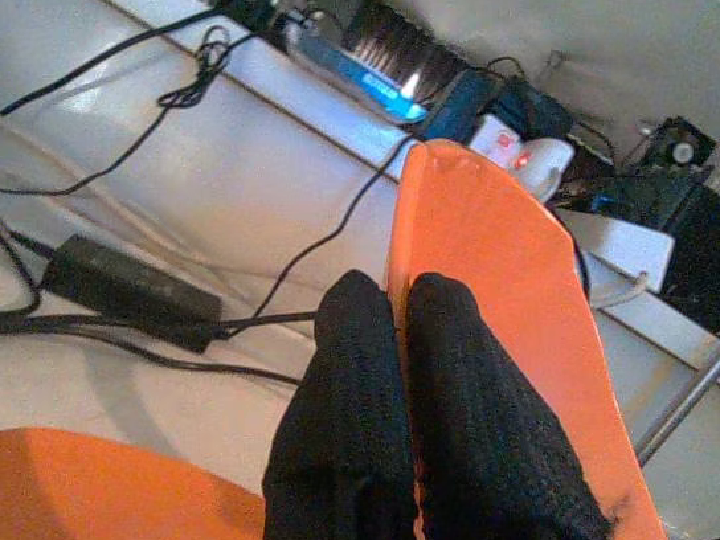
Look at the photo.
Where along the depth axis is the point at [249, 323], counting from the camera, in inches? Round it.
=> That's 17 in.
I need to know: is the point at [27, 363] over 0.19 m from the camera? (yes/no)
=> Yes
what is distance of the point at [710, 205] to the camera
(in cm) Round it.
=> It's about 59 cm away.
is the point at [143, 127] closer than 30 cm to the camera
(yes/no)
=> No
